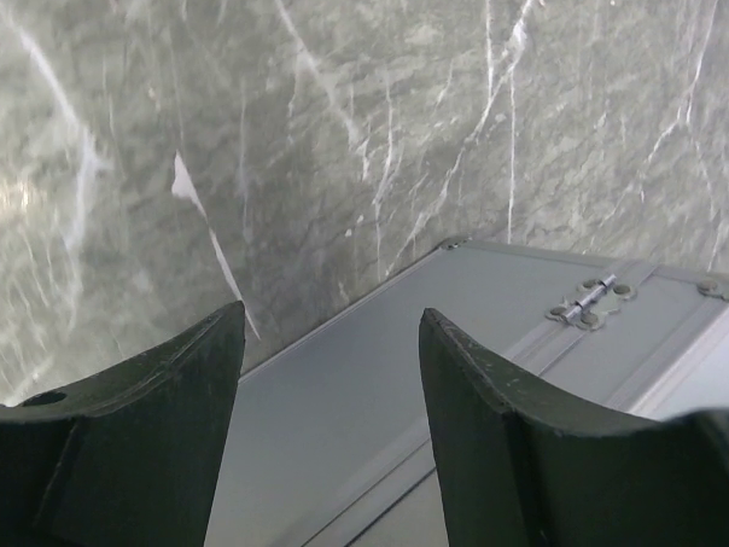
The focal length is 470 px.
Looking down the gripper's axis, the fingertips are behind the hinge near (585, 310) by 1.1 inches.
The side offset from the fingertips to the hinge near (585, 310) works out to 4.1 inches right.
